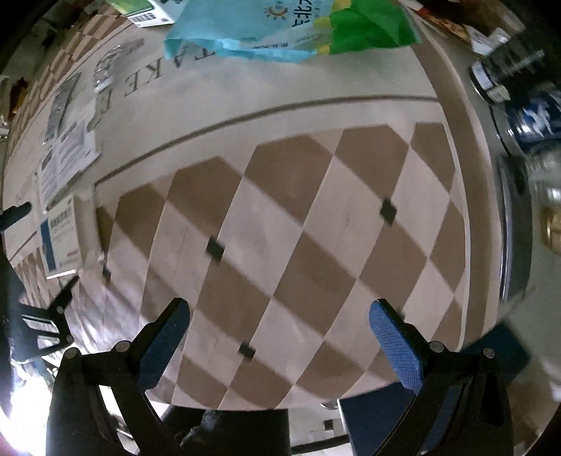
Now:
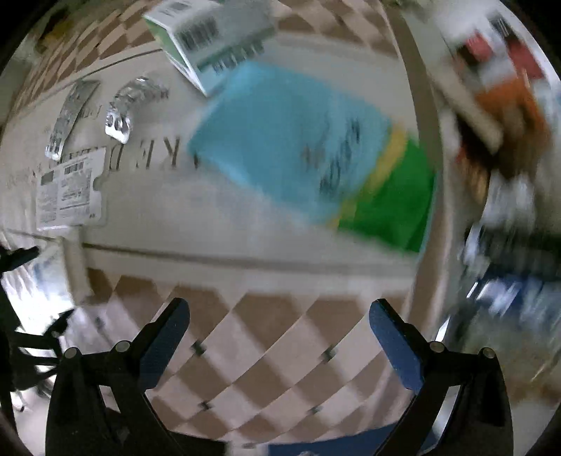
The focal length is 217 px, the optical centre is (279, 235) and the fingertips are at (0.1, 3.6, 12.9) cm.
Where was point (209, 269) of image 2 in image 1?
[207, 136]
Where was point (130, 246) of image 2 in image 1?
[126, 159]
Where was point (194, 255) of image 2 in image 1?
[189, 134]
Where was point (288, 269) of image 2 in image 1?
[295, 109]
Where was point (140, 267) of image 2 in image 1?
[137, 176]
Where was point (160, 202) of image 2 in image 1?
[150, 107]
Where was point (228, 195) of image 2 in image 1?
[213, 71]
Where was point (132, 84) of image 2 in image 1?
[109, 51]
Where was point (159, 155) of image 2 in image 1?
[144, 77]
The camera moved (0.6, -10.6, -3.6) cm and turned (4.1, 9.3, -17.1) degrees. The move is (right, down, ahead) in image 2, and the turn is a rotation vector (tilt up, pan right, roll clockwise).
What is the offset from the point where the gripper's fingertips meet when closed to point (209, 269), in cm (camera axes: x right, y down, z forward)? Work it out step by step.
Same point in image 1: (207, 136)
Lens distortion: too large to triangulate
Depth: about 17.4 cm
Right of the camera: about -5.9 cm
Down from the camera: about 2.9 cm
From the fingertips = (right, down, depth) - fingertips = (-5.9, 2.9, 17.4) - (0.1, 3.6, 12.9) = (-6.0, -0.7, 4.5) cm
Would closing now pinch that exact spot? no
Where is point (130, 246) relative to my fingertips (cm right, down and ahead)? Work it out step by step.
Same point in image 1: (126, 159)
Lens distortion: too large to triangulate
Depth: about 16.5 cm
Right of the camera: about -13.8 cm
Down from the camera: about 1.0 cm
From the fingertips = (right, down, depth) - fingertips = (-13.8, 1.0, 16.5) - (0.1, 3.6, 12.9) = (-13.9, -2.6, 3.6) cm
Would closing now pinch that exact spot? no
